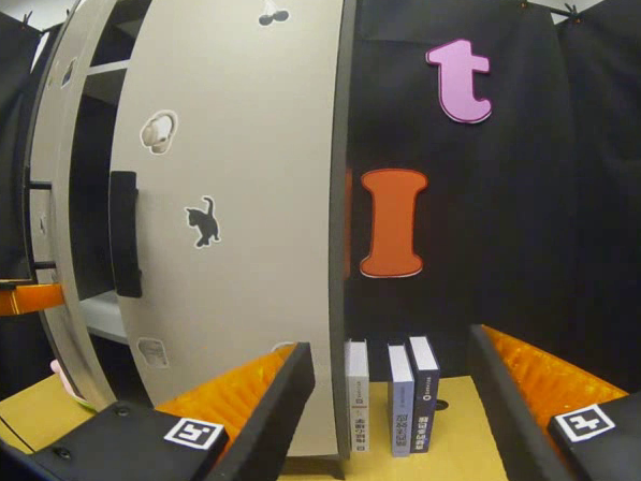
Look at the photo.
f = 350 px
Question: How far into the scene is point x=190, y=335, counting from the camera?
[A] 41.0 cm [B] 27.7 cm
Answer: A

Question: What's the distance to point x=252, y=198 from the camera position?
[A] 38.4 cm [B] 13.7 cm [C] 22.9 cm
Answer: A

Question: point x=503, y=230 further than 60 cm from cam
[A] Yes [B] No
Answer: A

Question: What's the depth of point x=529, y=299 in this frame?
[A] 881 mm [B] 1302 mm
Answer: A

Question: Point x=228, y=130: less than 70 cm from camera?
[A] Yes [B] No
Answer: A

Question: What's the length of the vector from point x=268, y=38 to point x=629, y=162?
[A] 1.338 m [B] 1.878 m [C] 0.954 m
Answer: C

